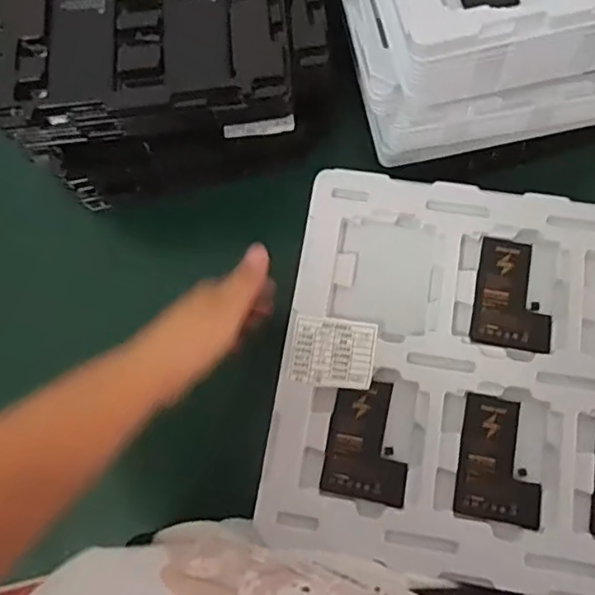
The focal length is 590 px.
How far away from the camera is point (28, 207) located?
2.008 ft

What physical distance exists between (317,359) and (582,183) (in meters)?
0.339

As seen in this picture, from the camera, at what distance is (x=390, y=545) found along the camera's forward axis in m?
0.393

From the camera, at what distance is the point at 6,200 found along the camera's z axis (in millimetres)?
600

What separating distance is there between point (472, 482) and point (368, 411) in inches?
3.37

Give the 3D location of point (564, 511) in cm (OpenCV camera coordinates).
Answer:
(17.8, 14.2, 38.1)

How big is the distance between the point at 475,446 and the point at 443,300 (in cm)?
10.5

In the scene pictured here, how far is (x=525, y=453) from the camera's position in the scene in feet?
1.314

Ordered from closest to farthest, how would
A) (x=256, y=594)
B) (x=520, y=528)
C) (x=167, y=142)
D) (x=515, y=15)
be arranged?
(x=256, y=594) → (x=515, y=15) → (x=520, y=528) → (x=167, y=142)

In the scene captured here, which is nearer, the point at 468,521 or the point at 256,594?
the point at 256,594

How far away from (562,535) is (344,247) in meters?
0.250

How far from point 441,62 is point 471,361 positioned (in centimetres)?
20.7

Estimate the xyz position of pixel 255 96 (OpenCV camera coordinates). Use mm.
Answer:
(-30, -148, 431)

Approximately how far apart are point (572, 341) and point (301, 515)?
225 mm

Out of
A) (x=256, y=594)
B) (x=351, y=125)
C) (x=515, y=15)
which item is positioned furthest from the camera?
(x=351, y=125)

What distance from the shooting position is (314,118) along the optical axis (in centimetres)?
54.6

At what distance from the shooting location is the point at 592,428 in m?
0.399

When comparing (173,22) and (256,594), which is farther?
(173,22)

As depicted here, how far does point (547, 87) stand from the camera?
444 mm

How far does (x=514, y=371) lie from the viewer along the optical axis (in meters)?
0.406

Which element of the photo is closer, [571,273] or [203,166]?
[571,273]

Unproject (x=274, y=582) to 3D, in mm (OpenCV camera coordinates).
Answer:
(-8, 111, 236)

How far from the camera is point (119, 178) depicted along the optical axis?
549mm
